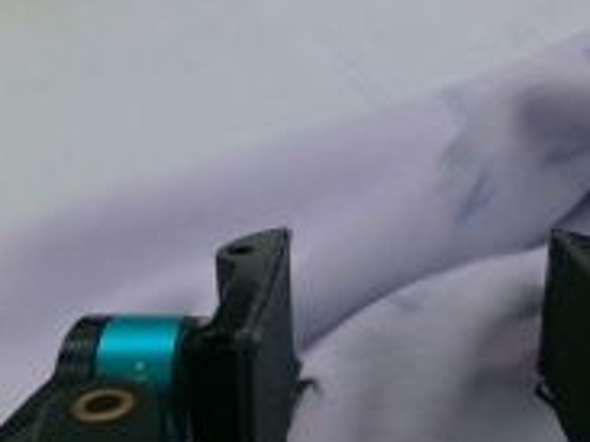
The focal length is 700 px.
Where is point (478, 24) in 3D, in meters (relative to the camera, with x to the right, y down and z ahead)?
(0.063, -0.067, 0.239)

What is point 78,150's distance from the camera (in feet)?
0.606

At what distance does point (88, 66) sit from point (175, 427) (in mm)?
154

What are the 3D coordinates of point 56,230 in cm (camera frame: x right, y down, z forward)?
(-4.7, 0.2, 14.3)

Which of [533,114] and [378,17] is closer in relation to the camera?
[533,114]

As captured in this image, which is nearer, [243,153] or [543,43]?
[243,153]

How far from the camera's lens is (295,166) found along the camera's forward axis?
0.554 ft

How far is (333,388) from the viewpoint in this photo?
104mm

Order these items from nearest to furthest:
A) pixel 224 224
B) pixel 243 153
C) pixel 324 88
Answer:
pixel 224 224
pixel 243 153
pixel 324 88

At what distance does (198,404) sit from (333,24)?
0.181 meters

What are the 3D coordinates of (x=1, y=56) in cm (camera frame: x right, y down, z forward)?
(-8.3, -4.7, 20.8)

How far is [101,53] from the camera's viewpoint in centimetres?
21.2

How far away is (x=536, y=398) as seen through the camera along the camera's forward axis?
13.8 cm

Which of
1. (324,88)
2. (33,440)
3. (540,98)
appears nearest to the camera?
(33,440)

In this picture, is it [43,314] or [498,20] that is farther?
[498,20]

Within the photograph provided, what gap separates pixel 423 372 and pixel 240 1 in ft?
0.548

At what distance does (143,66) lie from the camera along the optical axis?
21.0 cm

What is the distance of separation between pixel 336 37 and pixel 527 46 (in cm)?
6.4

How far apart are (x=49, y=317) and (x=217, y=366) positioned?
6.9 centimetres

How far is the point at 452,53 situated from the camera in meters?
0.226

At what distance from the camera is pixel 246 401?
7.3 centimetres

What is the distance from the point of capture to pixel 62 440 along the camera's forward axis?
6.5 centimetres
